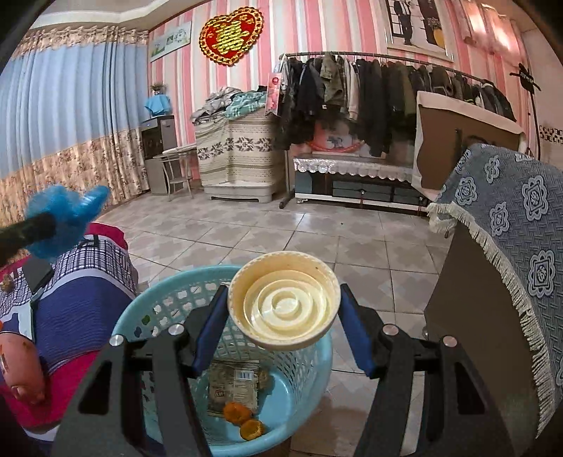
Estimate the real-world distance between the cream round plastic lid near (283, 309) and the point at (327, 366).
1: 9.9 centimetres
2: 5.1 centimetres
3: 2.6 centimetres
=> 1
Not the pixel distance, the real one: how far is the point at (354, 149) from the point at (315, 208)?
1: 105.7 centimetres
2: 32.5 centimetres
3: 48.1 centimetres
4: 71.3 centimetres
=> 4
Give the depth of the point at (327, 366) relative to the camera.
1: 31.9 centimetres
2: 22.8 centimetres
3: 16.2 centimetres
=> 3
Can you estimate how far the point at (314, 63) is from the wrapper near (234, 385)?
1: 379.2 centimetres
2: 96.0 centimetres
3: 190.8 centimetres
=> 3
Distance from camera to the point at (137, 206) minus distance to the wrapper near (234, 385): what is it?
1: 183.6 centimetres
2: 90.5 centimetres
=> 1
Is the cream round plastic lid near (283, 309) nearer to the point the photo was taken from than the point at (464, 267)?
1: No
2: Yes
=> 2
What depth would a depth sensor at the camera report for the point at (314, 63)?
1: 131.5 centimetres
2: 86.9 centimetres
3: 57.5 centimetres
=> 1
